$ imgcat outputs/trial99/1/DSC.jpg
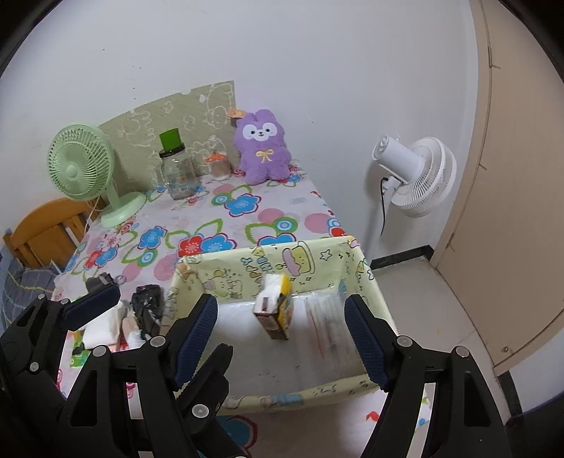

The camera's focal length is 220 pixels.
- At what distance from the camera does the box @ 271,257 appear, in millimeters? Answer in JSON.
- {"result_mm": 230}
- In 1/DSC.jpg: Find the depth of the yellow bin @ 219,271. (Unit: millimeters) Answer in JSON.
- {"result_mm": 235}
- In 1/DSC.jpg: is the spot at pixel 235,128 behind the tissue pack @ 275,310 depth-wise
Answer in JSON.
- {"result": true}
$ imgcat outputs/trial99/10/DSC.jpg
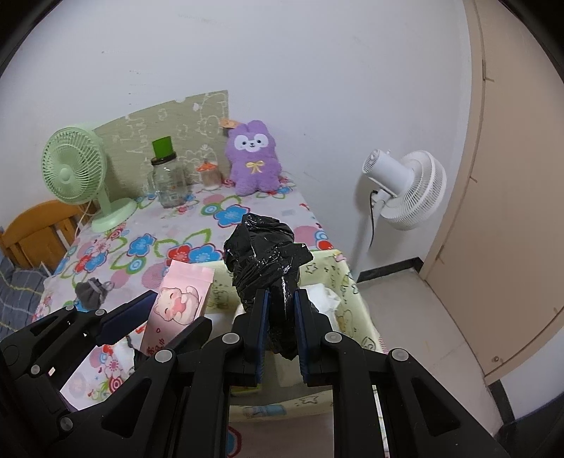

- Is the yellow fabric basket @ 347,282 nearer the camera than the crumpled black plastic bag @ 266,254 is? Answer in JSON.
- {"result": false}
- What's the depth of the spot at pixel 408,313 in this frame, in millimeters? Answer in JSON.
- {"result_mm": 1026}
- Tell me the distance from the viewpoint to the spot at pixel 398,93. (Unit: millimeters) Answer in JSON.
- {"result_mm": 562}
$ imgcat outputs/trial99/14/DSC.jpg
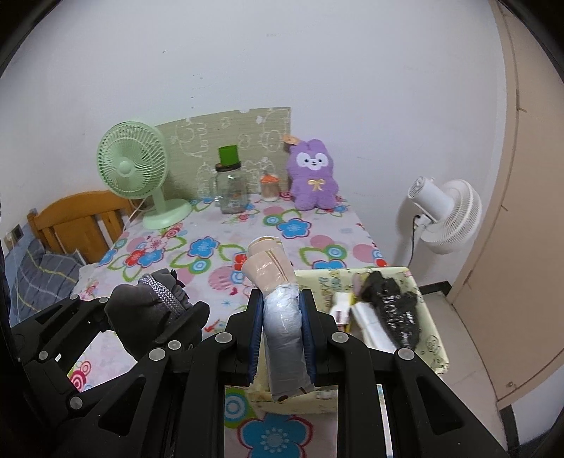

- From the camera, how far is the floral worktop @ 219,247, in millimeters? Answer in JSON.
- {"result_mm": 477}
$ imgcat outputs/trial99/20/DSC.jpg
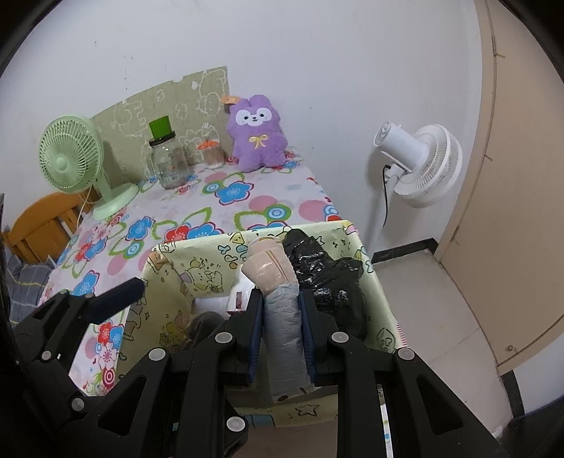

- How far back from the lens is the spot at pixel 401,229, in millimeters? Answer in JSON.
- {"result_mm": 1011}
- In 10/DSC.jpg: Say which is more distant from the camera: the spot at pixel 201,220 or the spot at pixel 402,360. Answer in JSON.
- {"result": "spot at pixel 201,220"}
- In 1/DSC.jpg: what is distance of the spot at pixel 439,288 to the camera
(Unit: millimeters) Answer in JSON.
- {"result_mm": 1037}
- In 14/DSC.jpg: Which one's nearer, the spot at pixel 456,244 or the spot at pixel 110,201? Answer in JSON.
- {"result": "spot at pixel 456,244"}
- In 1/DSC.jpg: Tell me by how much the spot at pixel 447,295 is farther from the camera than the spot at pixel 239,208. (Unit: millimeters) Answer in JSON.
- {"result_mm": 519}
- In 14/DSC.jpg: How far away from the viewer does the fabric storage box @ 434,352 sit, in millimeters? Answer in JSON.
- {"result_mm": 162}
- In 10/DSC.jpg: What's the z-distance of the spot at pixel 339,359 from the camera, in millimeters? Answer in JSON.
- {"result_mm": 67}
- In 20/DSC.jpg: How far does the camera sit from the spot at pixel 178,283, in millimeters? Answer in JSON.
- {"result_mm": 212}
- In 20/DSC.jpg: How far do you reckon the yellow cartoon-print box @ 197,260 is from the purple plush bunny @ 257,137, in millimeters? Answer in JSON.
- {"result_mm": 383}
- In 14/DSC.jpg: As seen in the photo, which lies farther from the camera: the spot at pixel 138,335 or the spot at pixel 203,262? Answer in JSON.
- {"result": "spot at pixel 203,262"}
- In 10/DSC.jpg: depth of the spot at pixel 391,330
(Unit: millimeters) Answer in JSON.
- {"result_mm": 964}
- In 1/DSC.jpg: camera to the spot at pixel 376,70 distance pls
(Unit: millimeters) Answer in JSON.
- {"result_mm": 494}
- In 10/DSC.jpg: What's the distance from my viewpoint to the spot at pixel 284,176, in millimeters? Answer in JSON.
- {"result_mm": 636}
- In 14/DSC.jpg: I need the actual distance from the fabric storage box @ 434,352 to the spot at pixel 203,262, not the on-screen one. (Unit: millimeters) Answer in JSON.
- {"result_mm": 428}
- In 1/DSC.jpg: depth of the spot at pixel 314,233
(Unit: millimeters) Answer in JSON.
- {"result_mm": 388}
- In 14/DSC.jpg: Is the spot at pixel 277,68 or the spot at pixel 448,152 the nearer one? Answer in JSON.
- {"result": "spot at pixel 277,68"}
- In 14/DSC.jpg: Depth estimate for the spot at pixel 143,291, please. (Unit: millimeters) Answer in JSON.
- {"result_mm": 105}
